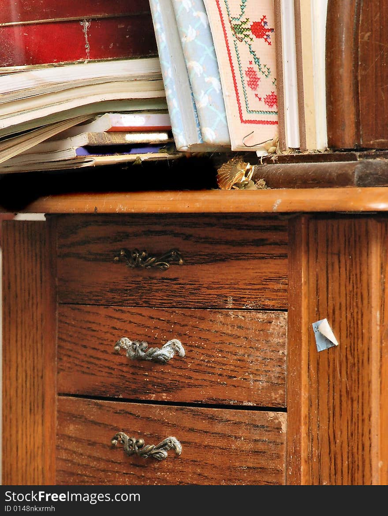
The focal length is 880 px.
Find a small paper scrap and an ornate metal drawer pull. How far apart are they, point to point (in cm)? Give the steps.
Small paper scrap: pixel (324, 334), depth ≈ 58.2 cm
Ornate metal drawer pull: pixel (147, 448), depth ≈ 63.3 cm
Gap in the image plane ≈ 14.7 cm
Depth gap = 63.3 - 58.2 = 5.1 cm
Total distance = sqrt(gap in the image plane^2 + depth gap^2) = sqrt(14.7^2 + 5.1^2) = 15.6 cm
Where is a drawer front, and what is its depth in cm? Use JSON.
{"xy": [192, 283], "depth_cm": 62.3}
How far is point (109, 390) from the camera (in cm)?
65.3
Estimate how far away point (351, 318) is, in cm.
57.8
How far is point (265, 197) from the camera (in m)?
0.578
